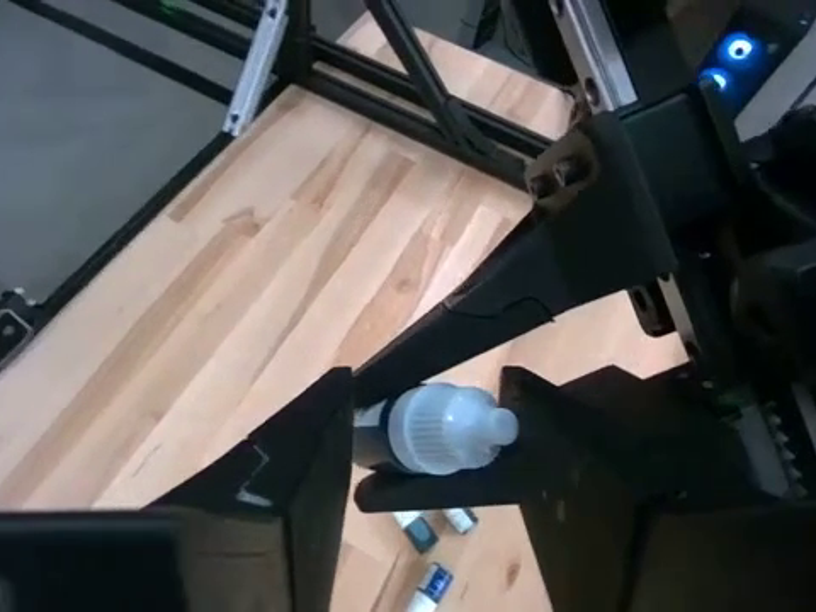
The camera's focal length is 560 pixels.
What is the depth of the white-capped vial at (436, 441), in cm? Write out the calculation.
Physical size ≈ 1.8 cm
Opposite edges: (436, 383), (436, 475)
Size in the image = 475 - 383 = 92 px
Distance = focal length × physical size / size in the image = 560 × 1.8 / 92 = 11.0 cm
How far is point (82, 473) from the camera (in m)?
0.431
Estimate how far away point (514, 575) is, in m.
0.427
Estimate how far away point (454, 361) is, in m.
0.114
